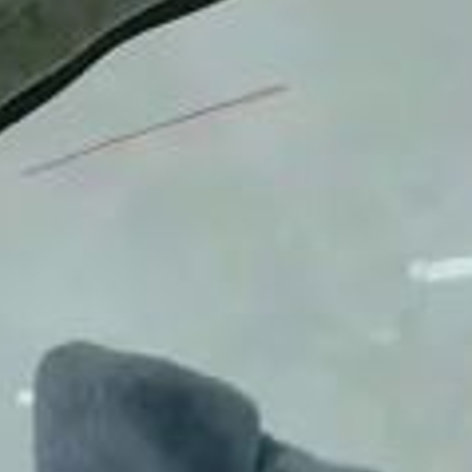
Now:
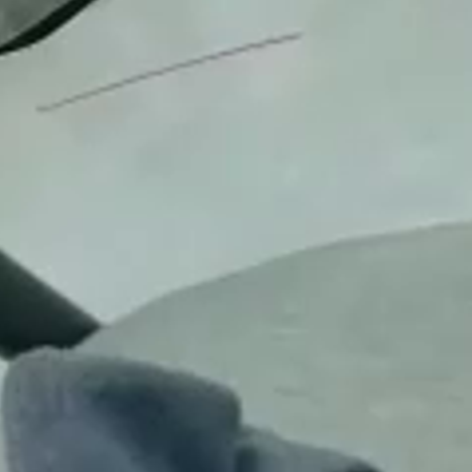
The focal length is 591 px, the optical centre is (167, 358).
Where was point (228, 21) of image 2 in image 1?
[211, 74]
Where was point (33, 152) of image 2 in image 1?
[19, 220]
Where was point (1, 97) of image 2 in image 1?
out of view
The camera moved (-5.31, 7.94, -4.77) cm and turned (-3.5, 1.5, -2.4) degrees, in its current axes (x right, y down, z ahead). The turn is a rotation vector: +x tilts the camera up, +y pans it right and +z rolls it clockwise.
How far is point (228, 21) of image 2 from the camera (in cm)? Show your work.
Same point in image 1: (211, 74)
Lens distortion: too large to triangulate
Depth ≈ 151.7 cm
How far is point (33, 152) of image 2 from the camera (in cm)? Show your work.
Same point in image 1: (19, 220)
Lens distortion: too large to triangulate
Depth ≈ 152.9 cm
